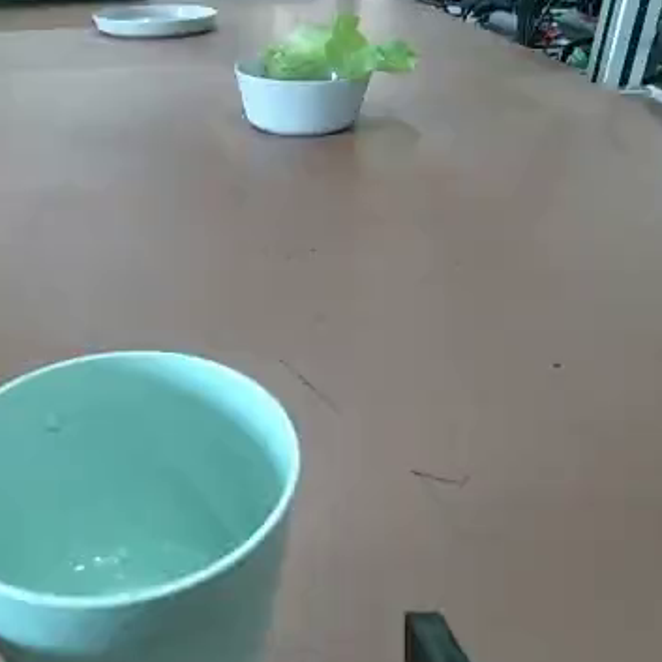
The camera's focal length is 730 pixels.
### Left/right offset of the green cup located at [115, 546] with respect to the end effector in metres? Roughly is fine.
left: 0.03 meters

### How far in front of the end effector tip, along its axis, is the green cup located at [115, 546] in metres? Roughly is fine.
0.05 meters

